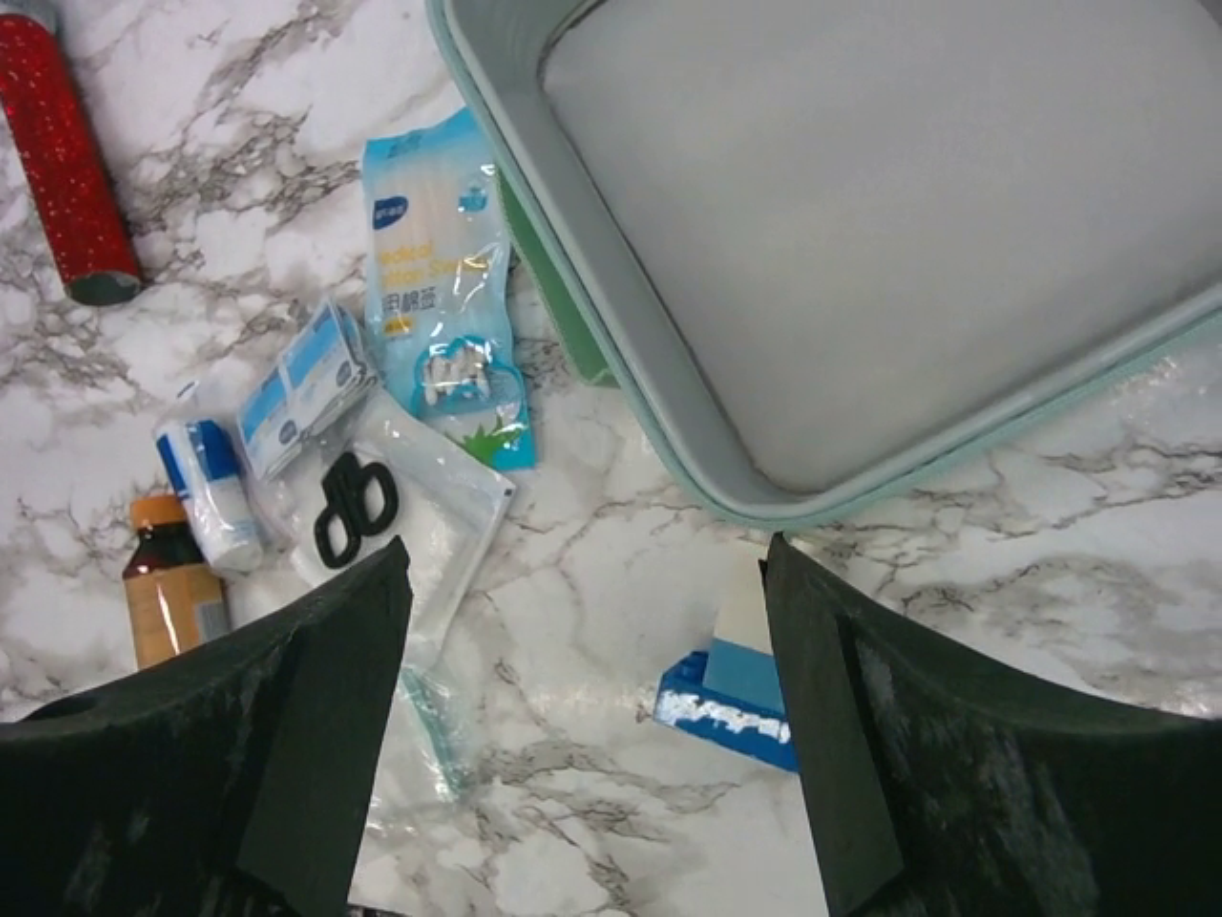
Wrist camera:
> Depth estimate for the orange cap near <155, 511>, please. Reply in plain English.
Maybe 39.7 cm.
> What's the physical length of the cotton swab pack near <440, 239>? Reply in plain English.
15.5 cm end to end.
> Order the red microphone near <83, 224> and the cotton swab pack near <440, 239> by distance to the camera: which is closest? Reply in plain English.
Pretty sure it's the cotton swab pack.
